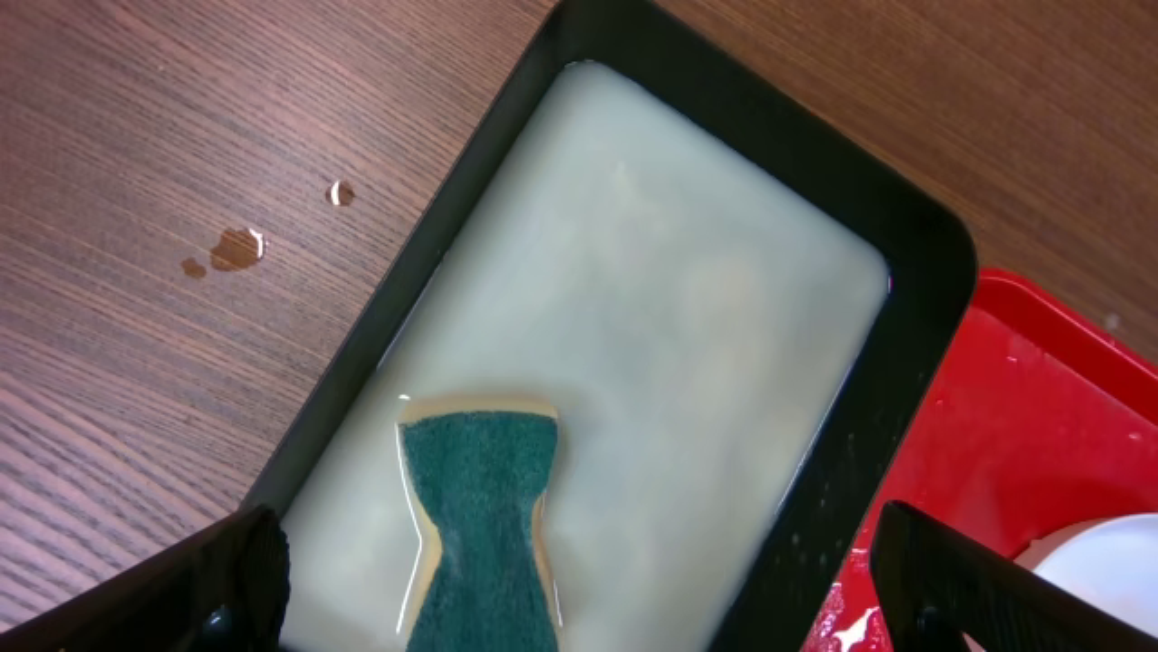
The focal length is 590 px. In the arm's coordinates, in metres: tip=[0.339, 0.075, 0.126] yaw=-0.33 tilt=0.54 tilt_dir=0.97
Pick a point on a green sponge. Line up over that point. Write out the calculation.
Green sponge: at (476, 444)
Going straight down, the gripper lands at: (527, 447)
Error right in the picture ~ -0.017 m
Error up in the picture ~ 0.000 m
Picture right, in the arm's axes = (cos(yaw), sin(yaw)) = (cos(-0.33), sin(-0.33)) = (0.946, -0.324)
Picture up, in the arm's axes = (-sin(yaw), cos(yaw)) = (0.324, 0.946)
Move = error right * picture right + error up * picture up = -0.017 * (0.946, -0.324) + 0.000 * (0.324, 0.946) = (-0.016, 0.006) m
New position = tip + move = (0.339, 0.075) + (-0.016, 0.006) = (0.323, 0.081) m
Distance to move = sqrt((-0.016)**2 + 0.006**2) = 0.017 m
Lined up to begin with (within 0.02 m)? 0.017 < 0.02, so yes
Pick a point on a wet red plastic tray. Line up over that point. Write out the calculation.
Wet red plastic tray: at (1026, 455)
Going straight down, the gripper lands at: (527, 447)
Error right in the picture ~ 0.232 m
Error up in the picture ~ -0.013 m
Picture right, in the arm's axes = (cos(yaw), sin(yaw)) = (cos(-0.33), sin(-0.33)) = (0.946, -0.324)
Picture up, in the arm's axes = (-sin(yaw), cos(yaw)) = (0.324, 0.946)
Move = error right * picture right + error up * picture up = 0.232 * (0.946, -0.324) + (-0.013) * (0.324, 0.946) = (0.215, -0.087) m
New position = tip + move = (0.339, 0.075) + (0.215, -0.087) = (0.554, -0.012) m
Distance to move = sqrt(0.215**2 + (-0.087)**2) = 0.232 m
Lined up to begin with (within 0.02 m)? 0.232 >= 0.02, so no
